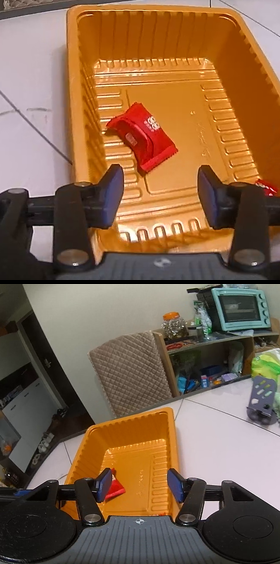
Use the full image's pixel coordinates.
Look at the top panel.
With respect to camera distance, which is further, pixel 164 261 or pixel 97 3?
pixel 97 3

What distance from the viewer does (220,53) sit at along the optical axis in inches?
14.44

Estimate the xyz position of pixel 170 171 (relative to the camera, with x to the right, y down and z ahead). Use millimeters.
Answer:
(30, 32, 297)

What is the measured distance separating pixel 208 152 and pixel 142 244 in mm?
121

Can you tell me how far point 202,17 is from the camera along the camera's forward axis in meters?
0.340

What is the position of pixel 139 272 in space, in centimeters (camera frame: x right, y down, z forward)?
(0.0, 2.9, 6.1)

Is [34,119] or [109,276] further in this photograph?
[34,119]

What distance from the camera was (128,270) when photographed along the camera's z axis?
62mm

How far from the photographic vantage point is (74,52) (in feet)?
0.894

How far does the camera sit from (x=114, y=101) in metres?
0.331

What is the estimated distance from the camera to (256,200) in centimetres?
9.2

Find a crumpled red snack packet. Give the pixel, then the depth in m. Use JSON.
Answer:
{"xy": [143, 141], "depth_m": 0.283}

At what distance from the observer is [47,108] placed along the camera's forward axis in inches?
12.49

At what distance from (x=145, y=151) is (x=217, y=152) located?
83 millimetres

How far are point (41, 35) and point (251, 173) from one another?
1.029 feet

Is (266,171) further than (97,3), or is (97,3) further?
(97,3)

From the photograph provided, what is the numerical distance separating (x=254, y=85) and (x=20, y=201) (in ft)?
0.944

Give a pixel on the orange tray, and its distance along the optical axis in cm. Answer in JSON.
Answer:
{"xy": [267, 70], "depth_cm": 29.9}

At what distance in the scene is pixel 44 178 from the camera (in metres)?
0.279
